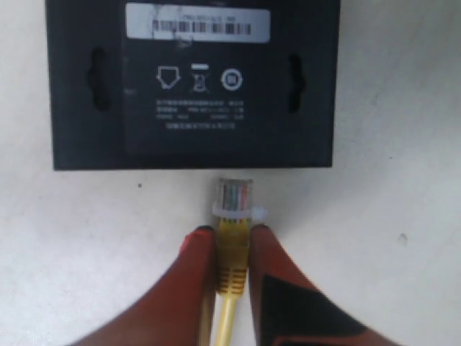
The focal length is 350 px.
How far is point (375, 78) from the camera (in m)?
0.13
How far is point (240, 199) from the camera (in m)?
0.12
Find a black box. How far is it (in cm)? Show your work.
Location: (186, 83)
Endpoints: (50, 85), (335, 85)
Apparent size = 335 - 50 = 285 px
Real size: about 8.0 cm
Depth = focal length * real size / apparent size = 350 * 8.0 / 285 = 9.8 cm
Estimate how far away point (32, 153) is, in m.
0.12
